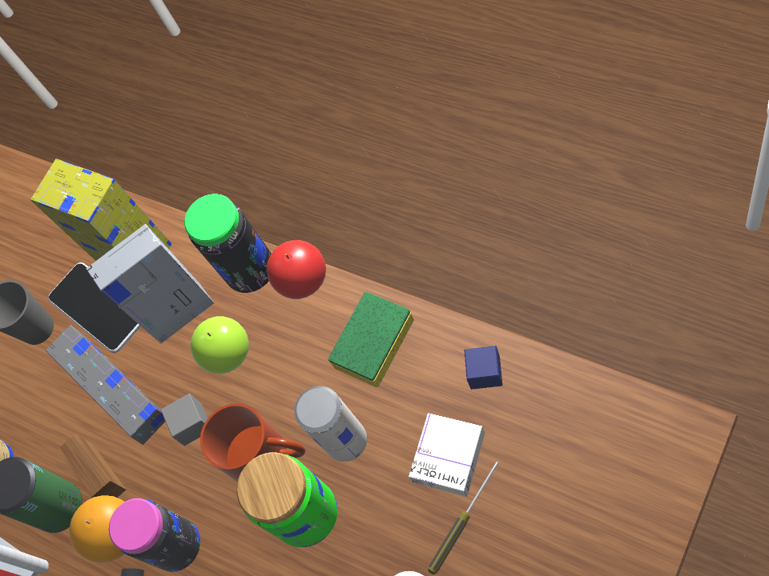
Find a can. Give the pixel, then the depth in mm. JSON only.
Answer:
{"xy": [330, 423], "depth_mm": 1139}

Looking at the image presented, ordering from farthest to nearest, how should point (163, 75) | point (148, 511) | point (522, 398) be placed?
point (163, 75) → point (522, 398) → point (148, 511)

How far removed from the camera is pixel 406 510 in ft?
3.99

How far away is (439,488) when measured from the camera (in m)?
1.21

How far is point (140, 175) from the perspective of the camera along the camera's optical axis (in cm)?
263.9

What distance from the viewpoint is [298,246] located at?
1.32 m

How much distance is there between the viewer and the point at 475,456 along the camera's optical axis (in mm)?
1207

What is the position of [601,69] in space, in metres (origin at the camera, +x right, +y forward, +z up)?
(0.511, 2.474, 0.516)

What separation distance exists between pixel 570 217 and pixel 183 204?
941 millimetres

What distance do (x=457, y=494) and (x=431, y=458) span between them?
5.1 cm

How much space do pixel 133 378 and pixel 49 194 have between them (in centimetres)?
25.9

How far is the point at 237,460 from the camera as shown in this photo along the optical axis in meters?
1.28

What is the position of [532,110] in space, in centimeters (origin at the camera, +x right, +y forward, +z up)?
(34.8, 247.0, 41.9)

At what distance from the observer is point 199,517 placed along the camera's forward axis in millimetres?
1268

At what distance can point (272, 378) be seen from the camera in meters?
1.32

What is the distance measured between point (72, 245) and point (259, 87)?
1.28 meters

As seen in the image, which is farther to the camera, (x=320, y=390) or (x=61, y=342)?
(x=61, y=342)

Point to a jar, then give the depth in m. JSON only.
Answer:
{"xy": [154, 534], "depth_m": 1.140}

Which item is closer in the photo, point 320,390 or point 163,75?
point 320,390
